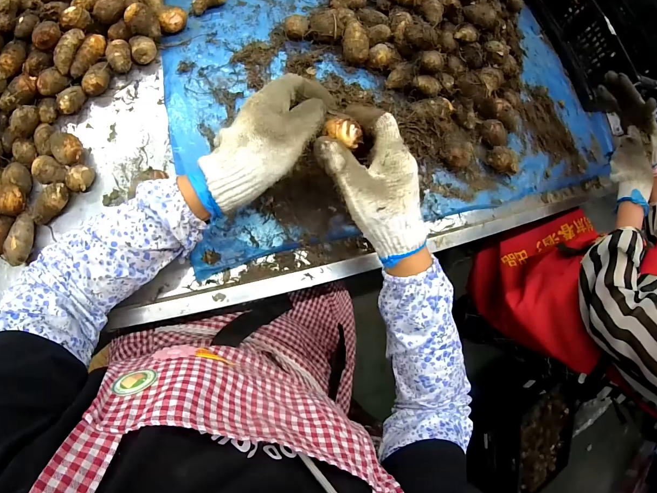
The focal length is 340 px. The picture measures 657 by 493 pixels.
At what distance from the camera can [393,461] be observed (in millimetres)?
272

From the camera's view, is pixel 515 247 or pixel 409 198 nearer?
pixel 409 198

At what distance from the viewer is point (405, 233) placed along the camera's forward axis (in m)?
0.293

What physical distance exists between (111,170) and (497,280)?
2.623 feet

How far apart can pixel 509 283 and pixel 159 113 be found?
734 mm

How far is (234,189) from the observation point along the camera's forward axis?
25.3cm

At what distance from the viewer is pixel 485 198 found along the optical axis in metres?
0.483

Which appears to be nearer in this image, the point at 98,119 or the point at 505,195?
the point at 98,119

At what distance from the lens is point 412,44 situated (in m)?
0.396

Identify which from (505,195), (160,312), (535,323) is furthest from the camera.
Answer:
(535,323)

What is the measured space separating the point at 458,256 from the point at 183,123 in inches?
39.86

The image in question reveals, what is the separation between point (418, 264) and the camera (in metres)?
0.307

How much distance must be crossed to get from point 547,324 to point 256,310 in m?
0.551

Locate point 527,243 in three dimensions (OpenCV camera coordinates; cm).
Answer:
(51.1, -0.7, 74.3)

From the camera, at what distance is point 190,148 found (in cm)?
36.7

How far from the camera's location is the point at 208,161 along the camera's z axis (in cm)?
25.3

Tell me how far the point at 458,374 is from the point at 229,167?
1.003 feet

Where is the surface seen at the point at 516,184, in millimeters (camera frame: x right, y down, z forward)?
(332, -106, 511)

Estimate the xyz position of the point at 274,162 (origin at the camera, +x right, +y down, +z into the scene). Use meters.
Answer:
(-0.041, -0.066, 0.256)

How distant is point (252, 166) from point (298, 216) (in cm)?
14.5

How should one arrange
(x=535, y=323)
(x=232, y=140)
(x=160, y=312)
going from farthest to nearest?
(x=535, y=323), (x=160, y=312), (x=232, y=140)

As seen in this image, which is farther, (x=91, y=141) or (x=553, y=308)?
(x=553, y=308)

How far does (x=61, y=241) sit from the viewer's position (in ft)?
0.722
